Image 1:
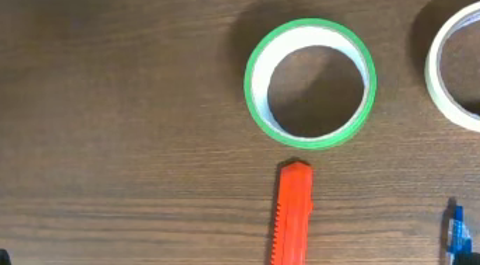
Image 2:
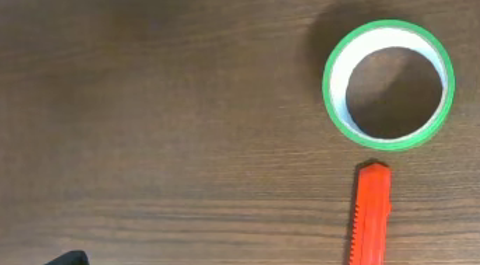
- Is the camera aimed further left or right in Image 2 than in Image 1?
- Left.
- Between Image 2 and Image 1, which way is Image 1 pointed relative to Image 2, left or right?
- Right.
